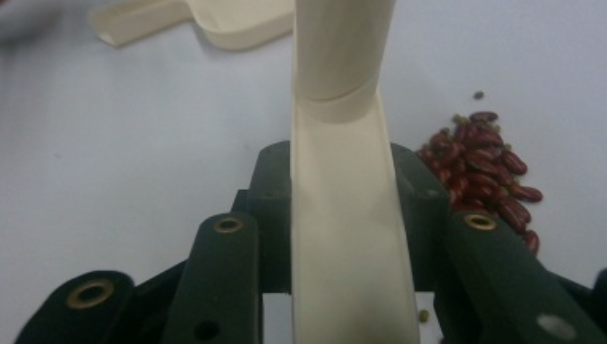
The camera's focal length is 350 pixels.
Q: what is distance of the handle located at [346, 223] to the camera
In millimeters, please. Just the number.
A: 80
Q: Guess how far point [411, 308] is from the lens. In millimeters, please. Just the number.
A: 69
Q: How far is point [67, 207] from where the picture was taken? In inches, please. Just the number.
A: 8.3
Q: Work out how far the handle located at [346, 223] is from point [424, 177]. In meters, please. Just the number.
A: 0.023
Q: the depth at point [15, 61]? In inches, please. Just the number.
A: 12.0
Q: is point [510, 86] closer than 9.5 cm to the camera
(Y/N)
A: N.
